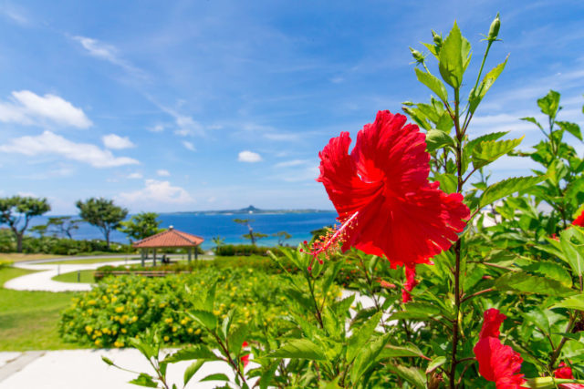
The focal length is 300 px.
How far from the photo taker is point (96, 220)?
115 ft

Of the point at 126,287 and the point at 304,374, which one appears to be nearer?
the point at 304,374

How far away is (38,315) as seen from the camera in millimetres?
6891

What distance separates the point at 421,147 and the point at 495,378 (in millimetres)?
467

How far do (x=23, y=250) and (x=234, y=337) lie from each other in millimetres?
36502

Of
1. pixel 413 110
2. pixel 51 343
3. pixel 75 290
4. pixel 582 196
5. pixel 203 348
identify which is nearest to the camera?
pixel 413 110

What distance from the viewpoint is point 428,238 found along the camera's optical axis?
0.52m

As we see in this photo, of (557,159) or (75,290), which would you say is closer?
(557,159)

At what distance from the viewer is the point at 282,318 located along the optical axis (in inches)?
49.2

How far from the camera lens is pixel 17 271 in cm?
1543

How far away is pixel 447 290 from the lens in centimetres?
90

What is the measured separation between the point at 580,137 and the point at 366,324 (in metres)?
1.65

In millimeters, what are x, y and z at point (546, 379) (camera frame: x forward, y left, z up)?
(555, -467, -341)

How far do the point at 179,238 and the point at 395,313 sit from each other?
18.0 m

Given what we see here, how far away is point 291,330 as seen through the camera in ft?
3.78

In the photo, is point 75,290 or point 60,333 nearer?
point 60,333

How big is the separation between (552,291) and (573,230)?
0.40 m

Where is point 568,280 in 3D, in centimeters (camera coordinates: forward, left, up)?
(74, -68, -21)

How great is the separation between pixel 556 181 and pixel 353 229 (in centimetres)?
127

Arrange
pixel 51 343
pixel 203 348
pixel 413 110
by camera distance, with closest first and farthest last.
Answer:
pixel 413 110
pixel 203 348
pixel 51 343

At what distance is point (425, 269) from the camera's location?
101 centimetres

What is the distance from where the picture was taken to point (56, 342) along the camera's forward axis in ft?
17.4

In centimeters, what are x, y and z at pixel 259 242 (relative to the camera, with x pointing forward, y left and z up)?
(6712, 720, -1075)
